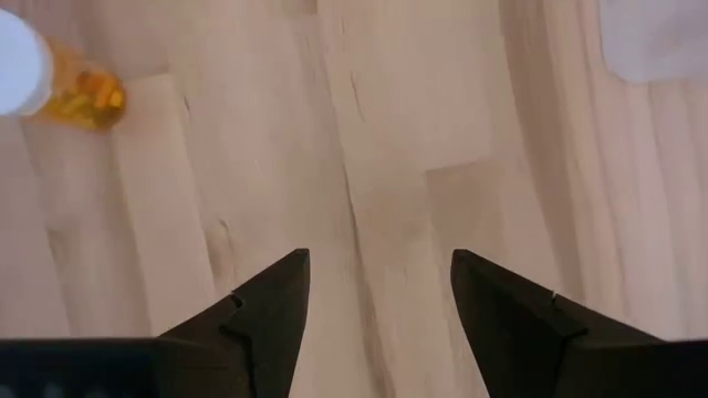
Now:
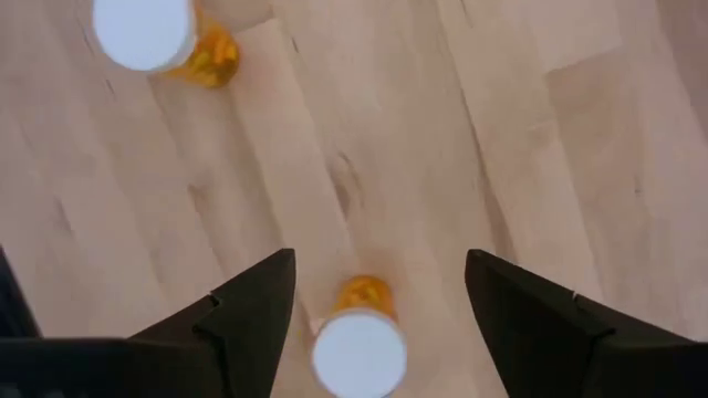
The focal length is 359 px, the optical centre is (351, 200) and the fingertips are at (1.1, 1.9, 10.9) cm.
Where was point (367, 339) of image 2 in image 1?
out of view
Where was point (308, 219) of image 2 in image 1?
[177, 281]
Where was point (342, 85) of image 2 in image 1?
[229, 150]
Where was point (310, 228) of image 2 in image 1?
[179, 292]
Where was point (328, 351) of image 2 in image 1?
out of view
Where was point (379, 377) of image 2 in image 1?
out of view
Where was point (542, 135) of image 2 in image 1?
[417, 228]
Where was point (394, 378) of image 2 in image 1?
out of view
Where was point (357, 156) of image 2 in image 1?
[236, 223]
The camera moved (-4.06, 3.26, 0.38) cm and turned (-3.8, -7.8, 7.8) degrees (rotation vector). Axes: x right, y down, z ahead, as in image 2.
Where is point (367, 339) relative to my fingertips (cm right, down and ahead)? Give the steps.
Same point in image 1: out of view, so can't triangulate
Depth by eye ≈ 14.7 cm
Right of the camera = (x - centre x) * depth / focal length = (367 - 351) * 14.7 / 359 = 0.7 cm
Down from the camera = (y - centre y) * depth / focal length = (339 - 200) * 14.7 / 359 = 5.7 cm
From the fingertips = (right, down, depth) - fingertips = (0.7, 5.7, 14.7) - (1.1, 1.9, 10.9) = (-0.4, 3.8, 3.8) cm
Between the fingers? no
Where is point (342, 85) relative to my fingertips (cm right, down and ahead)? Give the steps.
Same point in image 1: (229, 150)
Lens distortion: small
Corrected for the turn = (229, 150) rotated by (3.8, 7.8, -7.8) degrees = (273, 141)
Disparity in x = 273 - 342 = -69 px
Pixels from centre = 273 - 351 = -78 px
Depth = (focal length * move right - pixels from centre * move ahead) / disparity = (359 * (-4.06) - (-78) * 0.38) / (-69) = (-1457.54 - (-29.64)) / (-69) = -1427.9 / (-69) = 20.7 cm
Right of the camera = (x - centre x) * depth / focal length = (342 - 351) * 20.7 / 359 = -0.5 cm
Down from the camera = (y - centre y) * depth / focal length = (85 - 200) * 20.7 / 359 = -6.6 cm
From the fingertips = (right, down, depth) - fingertips = (-0.5, -6.6, 20.7) - (1.1, 1.9, 10.9) = (-1.6, -8.5, 9.8) cm
Between the fingers? no
